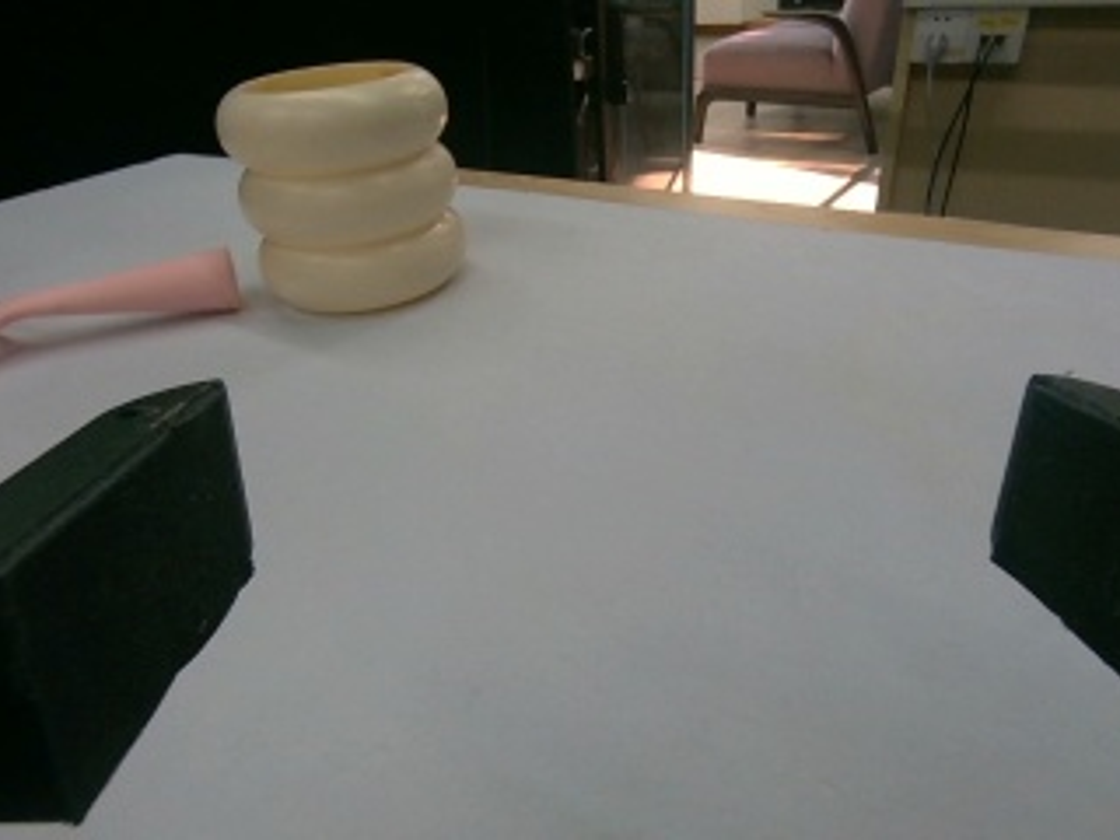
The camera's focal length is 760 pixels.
Would you say the cream holder located at (334, 127) is wider than 7 cm?
A) No
B) Yes
Answer: B)
How far does the camera sit from the handle?
A) 18.2 cm
B) 36.1 cm
C) 9.2 cm
Answer: B)
What is the depth value of the cream holder located at (334, 127)?
A) 31.6 cm
B) 6.6 cm
C) 14.5 cm
Answer: A)
From the cream holder located at (334, 127), how far is the handle located at (187, 285)?
A) 6.6 cm
B) 11.1 cm
Answer: B)
